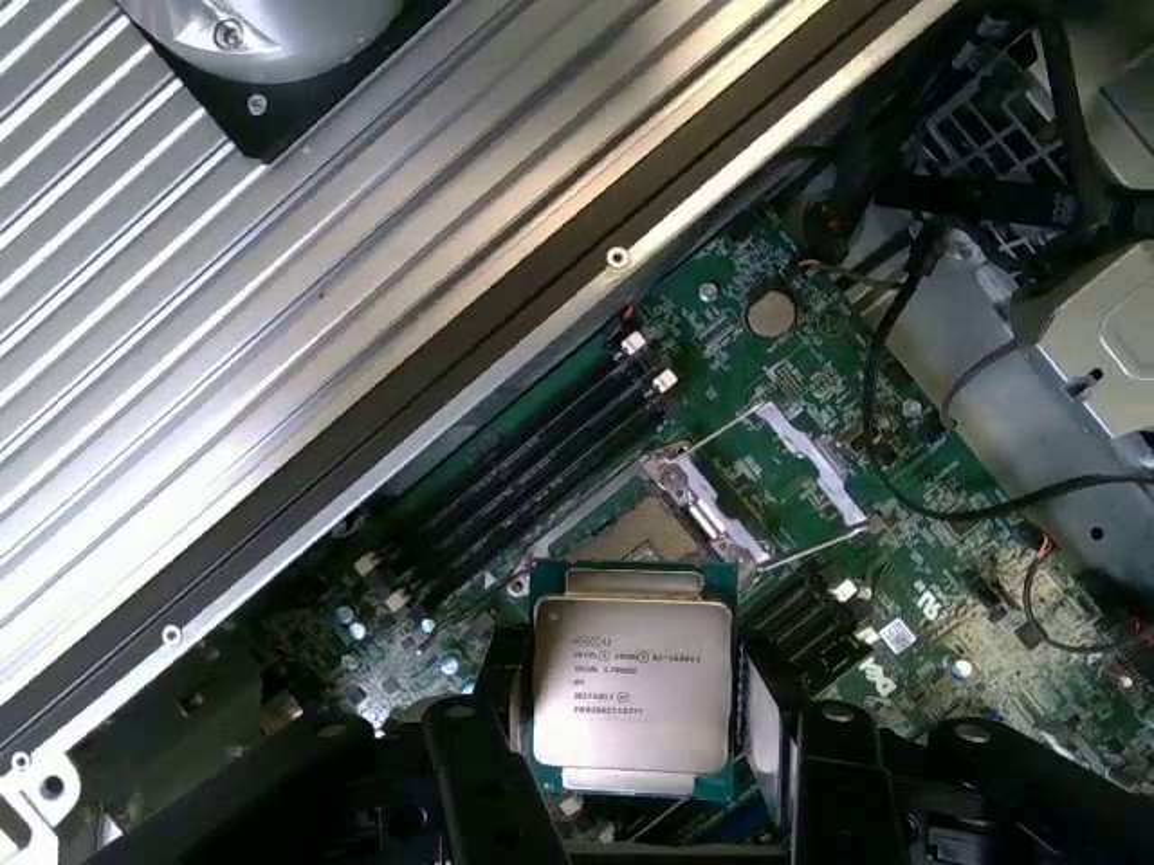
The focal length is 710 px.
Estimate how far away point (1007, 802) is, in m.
0.087
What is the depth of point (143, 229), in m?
0.343
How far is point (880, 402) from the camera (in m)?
0.305
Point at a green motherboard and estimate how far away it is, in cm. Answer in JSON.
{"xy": [920, 584], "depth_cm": 30.7}
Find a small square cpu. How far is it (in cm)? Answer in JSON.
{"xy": [635, 685], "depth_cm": 13.8}
